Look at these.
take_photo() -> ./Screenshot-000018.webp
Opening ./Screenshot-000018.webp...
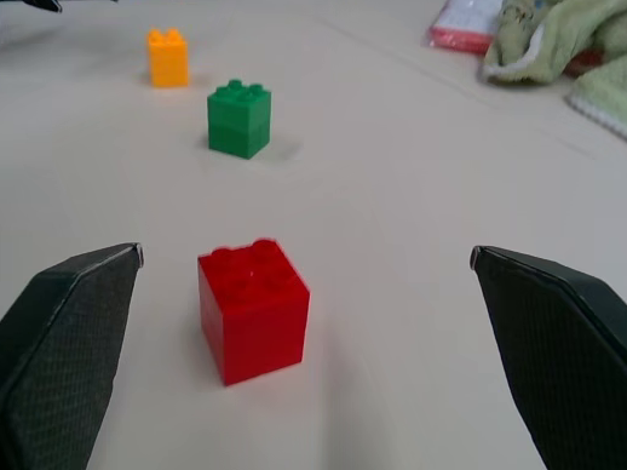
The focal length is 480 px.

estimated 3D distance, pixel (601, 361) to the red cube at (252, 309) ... 4.0 inches
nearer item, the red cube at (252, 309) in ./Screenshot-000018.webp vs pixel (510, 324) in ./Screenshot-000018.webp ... pixel (510, 324) in ./Screenshot-000018.webp
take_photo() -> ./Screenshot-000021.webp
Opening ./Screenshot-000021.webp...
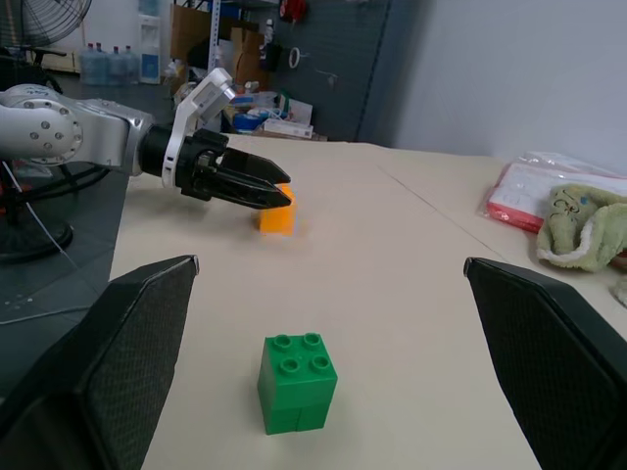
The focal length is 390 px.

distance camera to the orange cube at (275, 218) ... 14.7 inches
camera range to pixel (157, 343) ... 3.0 inches
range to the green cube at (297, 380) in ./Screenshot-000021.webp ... 7.0 inches
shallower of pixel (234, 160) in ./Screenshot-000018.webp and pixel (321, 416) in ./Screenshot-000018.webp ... pixel (321, 416) in ./Screenshot-000018.webp
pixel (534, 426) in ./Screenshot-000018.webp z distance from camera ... 3.2 inches
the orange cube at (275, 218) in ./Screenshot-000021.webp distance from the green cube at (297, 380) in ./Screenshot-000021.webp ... 8.4 inches
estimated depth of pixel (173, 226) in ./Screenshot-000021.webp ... 14.2 inches
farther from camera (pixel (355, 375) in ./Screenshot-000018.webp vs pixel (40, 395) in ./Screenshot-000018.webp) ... pixel (355, 375) in ./Screenshot-000018.webp
